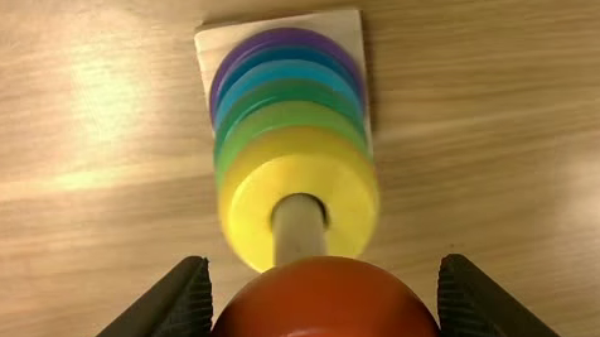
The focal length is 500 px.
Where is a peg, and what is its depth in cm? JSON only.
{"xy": [298, 231], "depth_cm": 13.0}
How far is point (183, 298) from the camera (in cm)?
7.8
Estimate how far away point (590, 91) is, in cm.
29.7
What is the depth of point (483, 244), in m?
0.324
